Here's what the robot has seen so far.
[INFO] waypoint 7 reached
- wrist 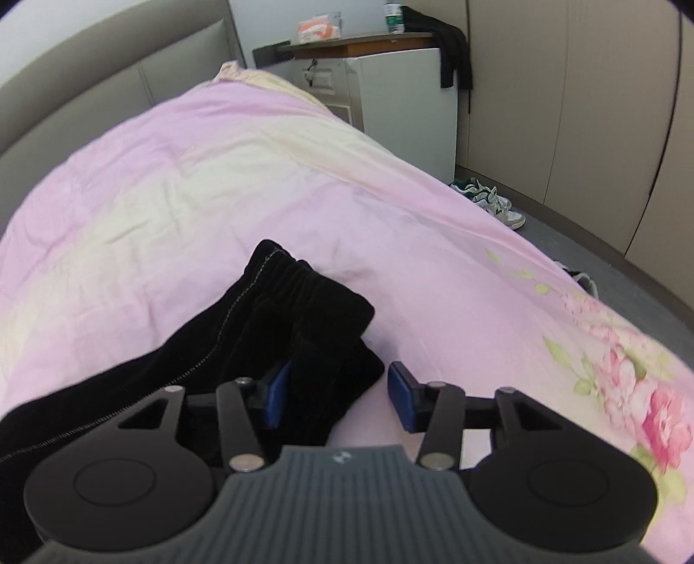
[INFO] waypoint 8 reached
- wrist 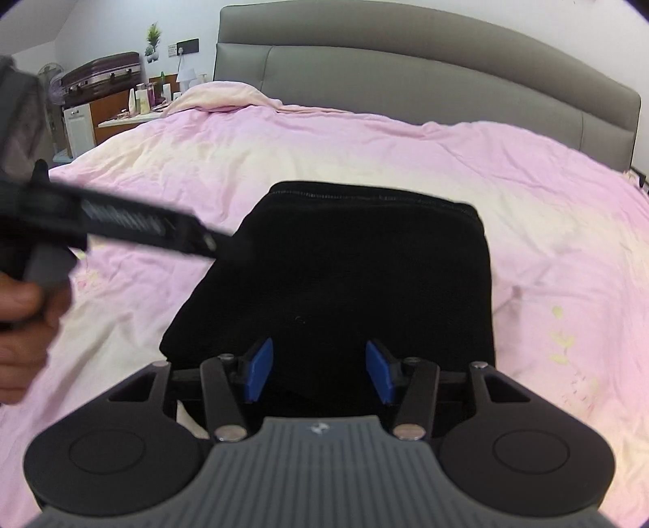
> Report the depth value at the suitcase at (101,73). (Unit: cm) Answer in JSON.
{"answer_cm": 118.8}
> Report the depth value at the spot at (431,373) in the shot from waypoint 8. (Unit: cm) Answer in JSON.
{"answer_cm": 8.4}
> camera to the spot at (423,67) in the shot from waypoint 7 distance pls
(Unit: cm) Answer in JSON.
{"answer_cm": 77.9}
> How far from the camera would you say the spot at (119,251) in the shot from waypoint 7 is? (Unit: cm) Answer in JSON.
{"answer_cm": 24.5}
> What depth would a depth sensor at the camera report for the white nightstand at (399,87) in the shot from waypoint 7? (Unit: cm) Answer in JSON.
{"answer_cm": 78.6}
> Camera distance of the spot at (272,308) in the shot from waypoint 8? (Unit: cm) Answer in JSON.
{"answer_cm": 18.7}
